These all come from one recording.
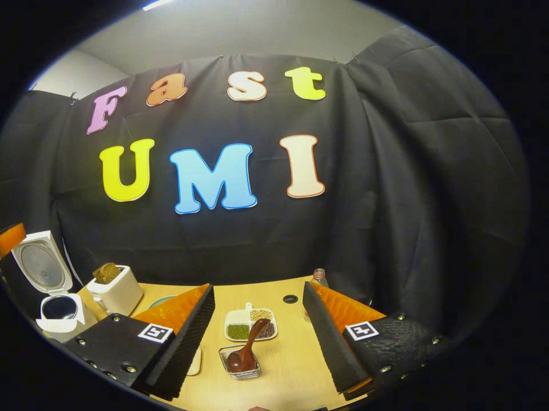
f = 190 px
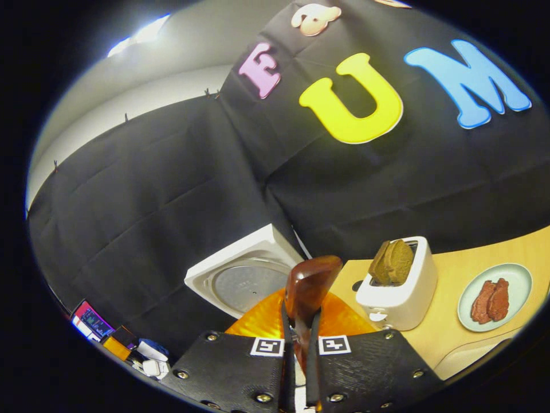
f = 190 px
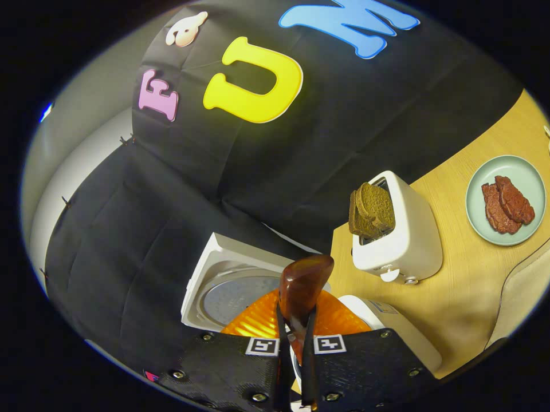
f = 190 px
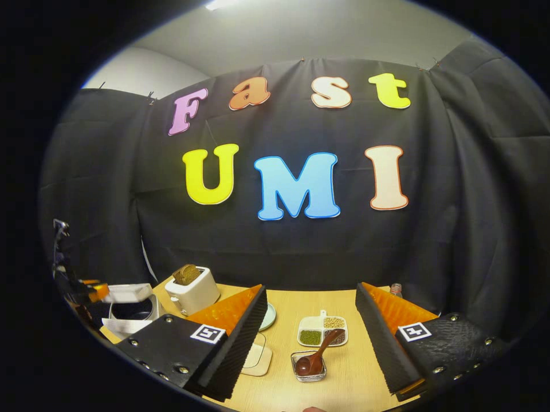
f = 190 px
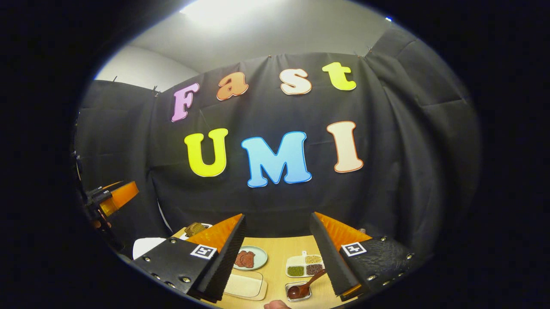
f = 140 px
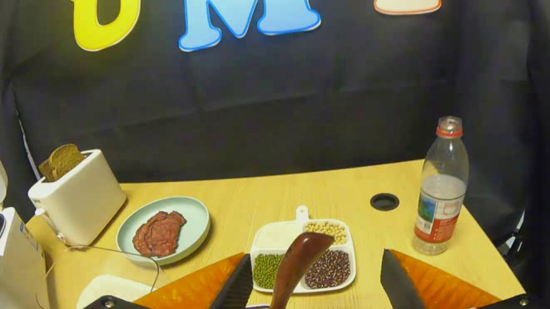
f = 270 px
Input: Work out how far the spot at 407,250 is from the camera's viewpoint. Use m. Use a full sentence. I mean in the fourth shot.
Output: The spot at 407,250 has a depth from the camera of 0.665 meters.
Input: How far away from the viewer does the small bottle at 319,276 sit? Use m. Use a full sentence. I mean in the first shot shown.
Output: The image puts the small bottle at 319,276 at a depth of 0.432 meters.
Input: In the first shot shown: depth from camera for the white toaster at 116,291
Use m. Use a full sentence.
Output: The range from the camera to the white toaster at 116,291 is 0.391 meters.
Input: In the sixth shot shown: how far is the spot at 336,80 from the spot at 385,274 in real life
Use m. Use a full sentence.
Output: In the real scene, the spot at 385,274 and the spot at 336,80 are separated by 0.543 meters, point to point.
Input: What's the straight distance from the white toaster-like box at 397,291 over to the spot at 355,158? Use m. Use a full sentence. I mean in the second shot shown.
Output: The white toaster-like box at 397,291 and the spot at 355,158 are 0.465 meters apart.
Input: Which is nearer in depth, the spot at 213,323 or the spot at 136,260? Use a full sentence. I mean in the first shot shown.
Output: Looking at the spot at 213,323 and the spot at 136,260, the camera sits closer to the spot at 213,323.
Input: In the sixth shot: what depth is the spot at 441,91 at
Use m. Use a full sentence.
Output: The depth at the spot at 441,91 is 0.560 meters.
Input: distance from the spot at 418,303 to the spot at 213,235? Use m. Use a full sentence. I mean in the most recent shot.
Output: The 3D distance between the spot at 418,303 and the spot at 213,235 comes to 0.453 meters.
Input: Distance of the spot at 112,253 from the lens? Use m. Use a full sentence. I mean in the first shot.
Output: The spot at 112,253 appears at a camera distance of 0.626 meters.
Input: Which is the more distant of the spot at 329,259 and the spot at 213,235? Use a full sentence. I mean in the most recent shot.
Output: As for the spot at 329,259 and the spot at 213,235, the farther away is the spot at 213,235.
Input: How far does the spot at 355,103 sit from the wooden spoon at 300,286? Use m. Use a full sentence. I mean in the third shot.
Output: The distance separating the wooden spoon at 300,286 and the spot at 355,103 is roughly 0.496 meters.
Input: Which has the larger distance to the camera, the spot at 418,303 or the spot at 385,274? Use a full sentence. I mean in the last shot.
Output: Comparing the spot at 385,274 and the spot at 418,303, the more distant object is the spot at 385,274.
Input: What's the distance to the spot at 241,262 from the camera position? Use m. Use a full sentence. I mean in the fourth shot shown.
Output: The camera is separated from the spot at 241,262 by 0.867 meters.
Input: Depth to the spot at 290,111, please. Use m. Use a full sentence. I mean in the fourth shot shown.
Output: The depth at the spot at 290,111 is 0.782 meters.
